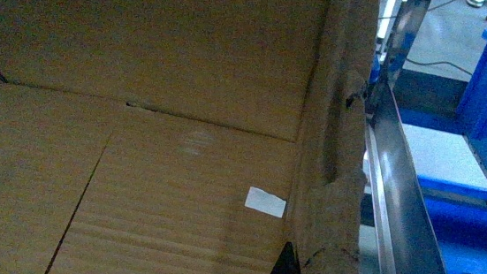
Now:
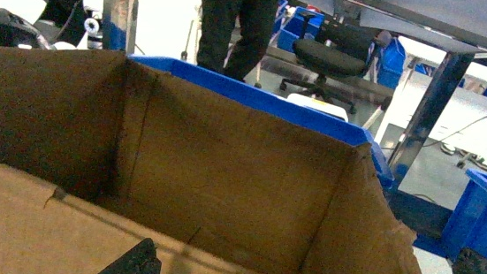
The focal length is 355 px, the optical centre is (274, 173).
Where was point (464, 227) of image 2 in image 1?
[481, 99]
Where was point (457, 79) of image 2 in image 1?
out of view
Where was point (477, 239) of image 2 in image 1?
out of view
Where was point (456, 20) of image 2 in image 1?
out of view
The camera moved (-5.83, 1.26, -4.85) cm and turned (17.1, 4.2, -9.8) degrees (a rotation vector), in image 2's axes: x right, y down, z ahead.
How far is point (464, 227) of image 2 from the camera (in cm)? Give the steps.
Match in image 1: (481, 99)
Lens distortion: small
Without the rotation = (481, 99) rotated by (-17.1, -4.2, 9.8) degrees = (447, 239)
Disparity in x = 447 - 464 = -17 px
Pixels from centre = 447 - 274 = 173 px
Depth = (focal length * move right - pixels from centre * move ahead) / disparity = (355 * (-5.83) - 173 * (-4.85)) / (-17) = (-2069.65 - (-839.05)) / (-17) = -1230.6 / (-17) = 72.4 cm
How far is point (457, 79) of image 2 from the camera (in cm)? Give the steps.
Match in image 1: out of view, so can't triangulate
Depth ~ 70.4 cm
